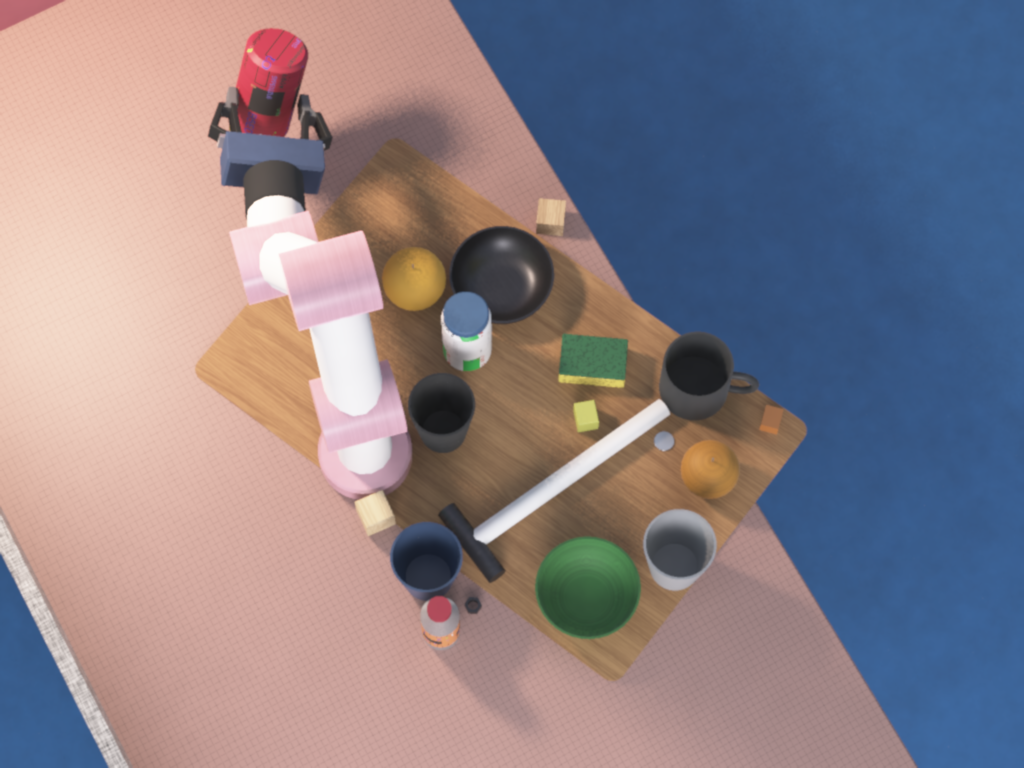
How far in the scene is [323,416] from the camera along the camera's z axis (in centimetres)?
304.3

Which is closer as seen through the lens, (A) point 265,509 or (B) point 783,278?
(A) point 265,509

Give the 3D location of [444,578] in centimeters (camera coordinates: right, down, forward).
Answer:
(-8.6, 24.7, 322.0)

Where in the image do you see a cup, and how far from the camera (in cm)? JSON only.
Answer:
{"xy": [679, 548], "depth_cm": 323.5}

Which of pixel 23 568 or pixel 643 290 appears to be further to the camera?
pixel 643 290

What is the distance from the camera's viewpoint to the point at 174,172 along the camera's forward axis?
3414 mm

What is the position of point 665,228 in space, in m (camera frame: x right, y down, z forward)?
(0.257, -0.261, 4.259)

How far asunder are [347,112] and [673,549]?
751 mm

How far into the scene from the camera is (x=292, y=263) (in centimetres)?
285.5

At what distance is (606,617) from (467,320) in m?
0.413

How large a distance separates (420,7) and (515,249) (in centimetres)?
39.0

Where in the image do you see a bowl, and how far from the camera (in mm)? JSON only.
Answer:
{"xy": [588, 587], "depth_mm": 3217}

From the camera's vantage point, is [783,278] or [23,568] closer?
[23,568]

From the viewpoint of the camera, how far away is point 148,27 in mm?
3487

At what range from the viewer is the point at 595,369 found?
10.771 feet

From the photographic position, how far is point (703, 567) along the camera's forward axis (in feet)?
10.389

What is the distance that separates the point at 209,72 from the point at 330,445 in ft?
2.197

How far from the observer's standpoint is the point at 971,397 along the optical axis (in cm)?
416.1

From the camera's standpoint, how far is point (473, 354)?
325.7 cm
